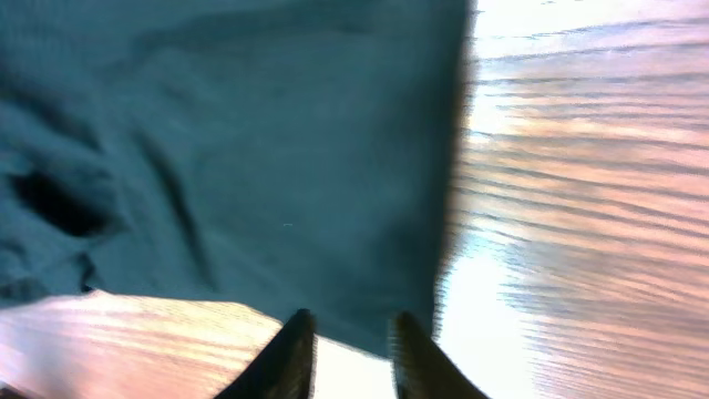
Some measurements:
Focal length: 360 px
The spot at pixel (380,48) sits 15 centimeters from the camera.
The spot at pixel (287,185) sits 19 centimeters from the camera.
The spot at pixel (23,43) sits 23 centimeters from the camera.
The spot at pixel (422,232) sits 17 centimeters from the camera.
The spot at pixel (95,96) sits 22 centimeters from the camera.
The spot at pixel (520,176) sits 15 centimeters from the camera.
